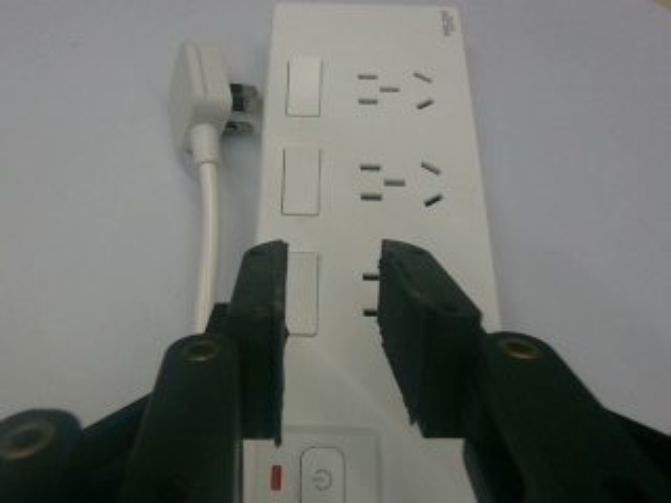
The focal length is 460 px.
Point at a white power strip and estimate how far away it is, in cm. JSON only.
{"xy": [372, 177], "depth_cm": 17.3}
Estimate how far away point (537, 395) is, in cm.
6.1
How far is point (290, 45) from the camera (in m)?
0.197
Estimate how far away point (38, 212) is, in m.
0.197
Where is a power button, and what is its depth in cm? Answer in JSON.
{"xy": [321, 466], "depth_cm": 13.5}
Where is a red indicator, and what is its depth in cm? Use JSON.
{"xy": [275, 468], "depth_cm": 13.5}
